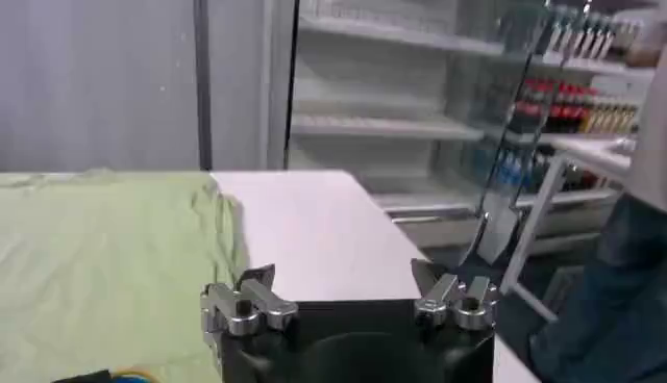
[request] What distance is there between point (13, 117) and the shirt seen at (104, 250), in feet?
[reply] ~5.4 feet
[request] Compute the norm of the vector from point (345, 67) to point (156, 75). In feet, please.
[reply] ~2.9 feet
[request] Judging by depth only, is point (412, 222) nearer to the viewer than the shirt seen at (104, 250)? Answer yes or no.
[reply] no
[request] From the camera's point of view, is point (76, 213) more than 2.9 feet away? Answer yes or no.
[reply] no
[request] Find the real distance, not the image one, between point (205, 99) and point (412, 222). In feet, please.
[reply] ~3.9 feet
